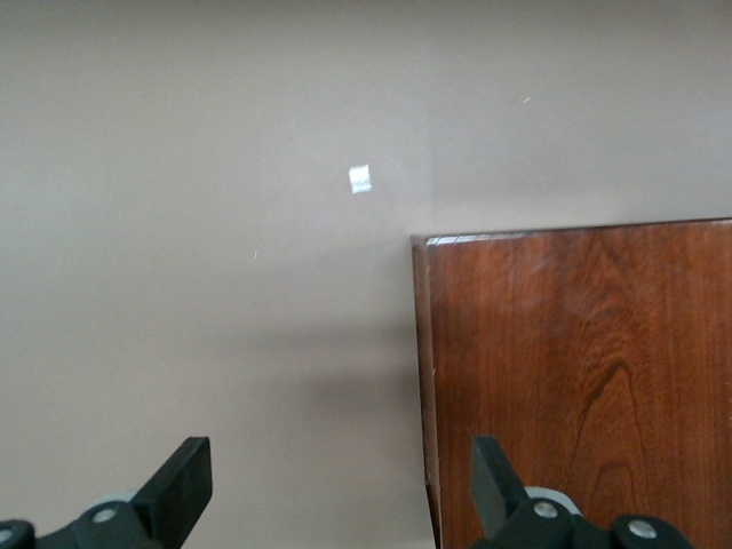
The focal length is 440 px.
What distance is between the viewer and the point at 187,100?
0.554 metres

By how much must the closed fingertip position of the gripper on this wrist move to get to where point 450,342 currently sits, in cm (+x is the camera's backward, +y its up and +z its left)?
(-20.4, 1.0, -7.7)

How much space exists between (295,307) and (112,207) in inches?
10.60

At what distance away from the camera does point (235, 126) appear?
0.556 meters

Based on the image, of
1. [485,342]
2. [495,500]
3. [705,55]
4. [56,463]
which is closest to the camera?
[495,500]

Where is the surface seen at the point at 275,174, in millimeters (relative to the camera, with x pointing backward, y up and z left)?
(-561, 133, 120)

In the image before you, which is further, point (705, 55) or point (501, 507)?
point (705, 55)

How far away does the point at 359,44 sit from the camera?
21.38 inches

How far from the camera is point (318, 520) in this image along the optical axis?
60.8 centimetres

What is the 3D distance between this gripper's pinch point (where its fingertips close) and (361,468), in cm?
47.6

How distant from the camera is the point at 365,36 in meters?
0.542

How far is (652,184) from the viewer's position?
553 millimetres

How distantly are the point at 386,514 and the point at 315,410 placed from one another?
17.6cm

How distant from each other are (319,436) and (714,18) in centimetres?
71.5

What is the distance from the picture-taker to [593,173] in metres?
0.553

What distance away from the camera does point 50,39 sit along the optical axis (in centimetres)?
55.0

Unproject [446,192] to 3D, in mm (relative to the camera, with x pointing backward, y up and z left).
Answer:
(-560, 109, -97)

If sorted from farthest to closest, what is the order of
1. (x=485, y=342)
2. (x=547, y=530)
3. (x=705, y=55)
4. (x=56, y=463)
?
(x=56, y=463) > (x=705, y=55) > (x=485, y=342) > (x=547, y=530)

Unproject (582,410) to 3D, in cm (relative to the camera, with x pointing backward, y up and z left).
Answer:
(-37.3, -11.1, -18.1)

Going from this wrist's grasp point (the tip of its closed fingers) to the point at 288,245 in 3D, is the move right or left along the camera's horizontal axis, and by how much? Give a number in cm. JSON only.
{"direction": "left", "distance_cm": 9.3}

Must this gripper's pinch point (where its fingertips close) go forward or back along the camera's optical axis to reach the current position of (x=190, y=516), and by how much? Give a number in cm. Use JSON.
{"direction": "back", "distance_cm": 2.9}

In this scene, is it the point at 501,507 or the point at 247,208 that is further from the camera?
the point at 247,208

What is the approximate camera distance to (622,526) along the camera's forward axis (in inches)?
3.84

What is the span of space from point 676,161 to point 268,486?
0.680 metres

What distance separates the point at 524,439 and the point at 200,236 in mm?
444

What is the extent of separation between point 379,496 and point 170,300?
385mm

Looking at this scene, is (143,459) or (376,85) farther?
(143,459)
